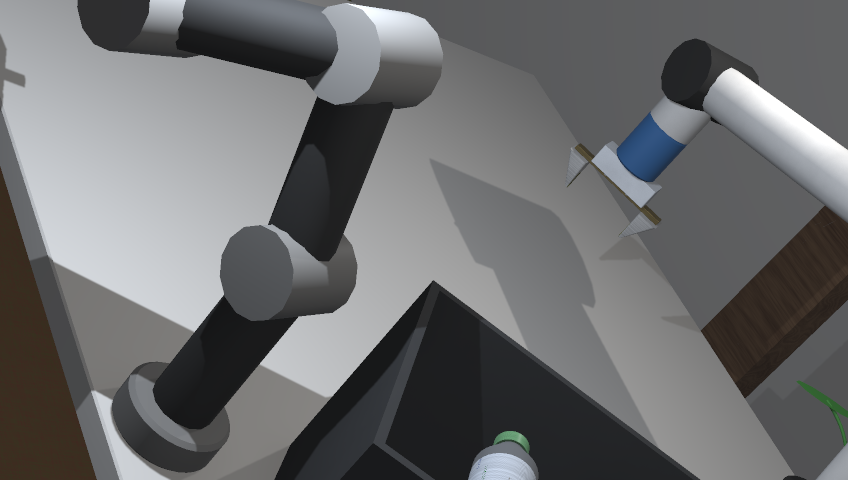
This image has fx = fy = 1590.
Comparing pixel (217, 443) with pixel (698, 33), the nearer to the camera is pixel (217, 443).
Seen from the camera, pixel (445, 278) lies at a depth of 6.1 ft.
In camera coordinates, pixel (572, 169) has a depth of 6.2 ft.
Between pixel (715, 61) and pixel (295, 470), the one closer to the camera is pixel (295, 470).
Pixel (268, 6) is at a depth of 3.8 ft.
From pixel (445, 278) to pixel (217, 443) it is 1.9 ft.
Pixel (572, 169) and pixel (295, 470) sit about 2.3 ft from each other.
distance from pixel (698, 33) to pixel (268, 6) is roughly 8.6 ft
